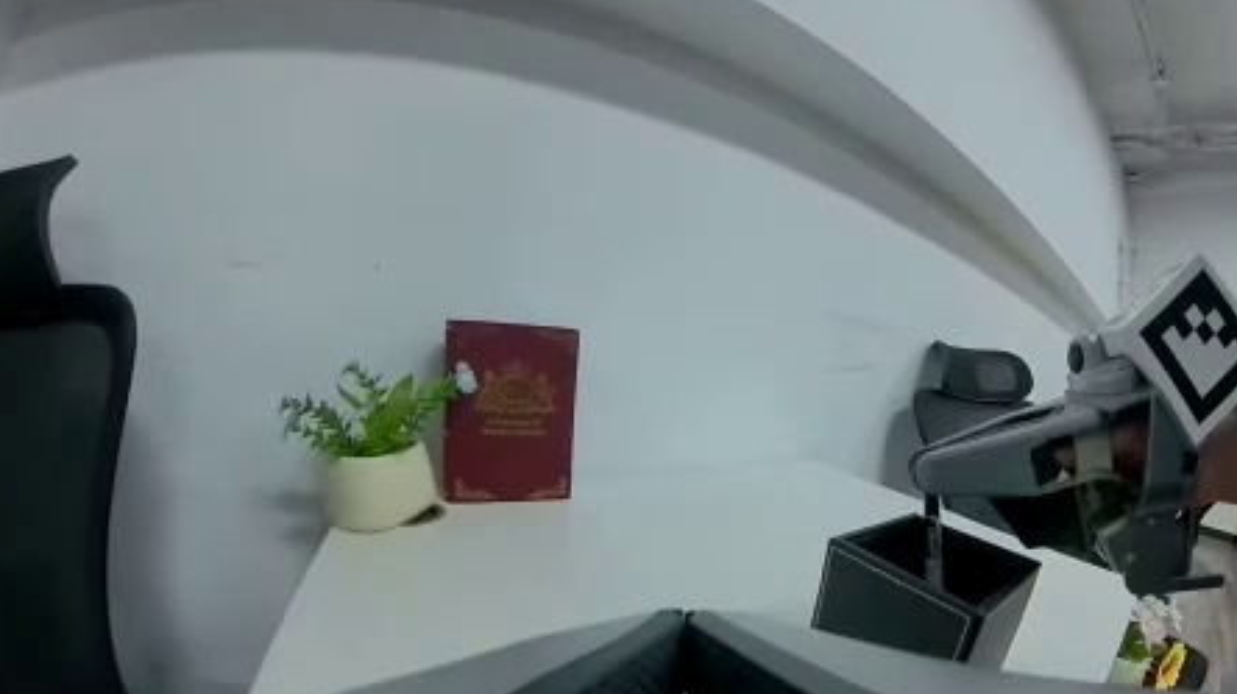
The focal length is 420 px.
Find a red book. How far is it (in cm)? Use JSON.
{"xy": [508, 438], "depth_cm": 49.0}
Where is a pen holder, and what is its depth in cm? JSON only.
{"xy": [873, 595], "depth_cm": 18.6}
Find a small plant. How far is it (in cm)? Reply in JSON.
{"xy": [380, 416], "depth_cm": 40.1}
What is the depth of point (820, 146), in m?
0.754
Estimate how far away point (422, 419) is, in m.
0.444
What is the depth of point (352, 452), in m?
0.375
